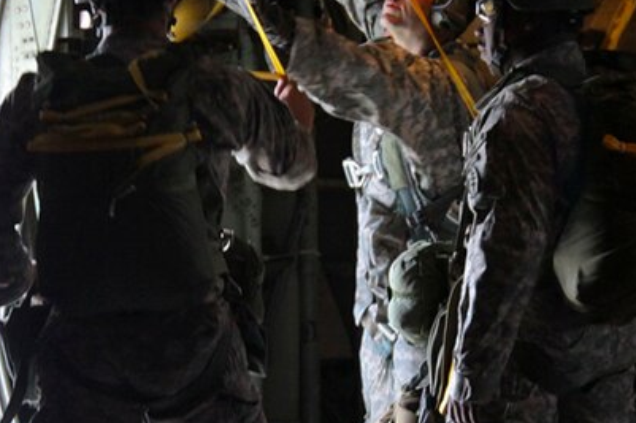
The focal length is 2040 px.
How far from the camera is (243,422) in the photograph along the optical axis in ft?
16.7

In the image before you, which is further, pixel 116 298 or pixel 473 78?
pixel 473 78

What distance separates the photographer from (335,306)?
8.11 meters

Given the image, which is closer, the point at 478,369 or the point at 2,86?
the point at 478,369

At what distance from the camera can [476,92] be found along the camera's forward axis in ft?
20.2

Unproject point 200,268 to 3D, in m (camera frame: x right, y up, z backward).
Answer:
(-0.29, -0.14, -5.01)

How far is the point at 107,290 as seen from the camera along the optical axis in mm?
4931

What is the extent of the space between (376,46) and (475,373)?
1386 millimetres

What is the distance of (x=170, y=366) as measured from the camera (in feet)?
16.3

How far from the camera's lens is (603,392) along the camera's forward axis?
16.9 ft

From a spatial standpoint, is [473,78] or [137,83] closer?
[137,83]

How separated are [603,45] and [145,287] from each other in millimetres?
5104

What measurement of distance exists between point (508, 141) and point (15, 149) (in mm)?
1200

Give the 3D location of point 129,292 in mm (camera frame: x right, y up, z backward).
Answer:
(-457, -196, -4927)

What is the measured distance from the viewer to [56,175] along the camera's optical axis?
4.97m

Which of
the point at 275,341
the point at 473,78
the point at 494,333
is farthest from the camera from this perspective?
the point at 275,341

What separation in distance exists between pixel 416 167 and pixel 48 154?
56.9 inches

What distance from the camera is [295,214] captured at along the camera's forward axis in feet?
24.9

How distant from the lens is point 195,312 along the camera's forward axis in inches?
198

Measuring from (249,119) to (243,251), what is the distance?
41cm

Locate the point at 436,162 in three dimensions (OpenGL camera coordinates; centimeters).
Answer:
(35, 14, -603)

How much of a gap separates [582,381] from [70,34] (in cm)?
213

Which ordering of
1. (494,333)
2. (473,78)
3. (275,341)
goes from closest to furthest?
(494,333), (473,78), (275,341)
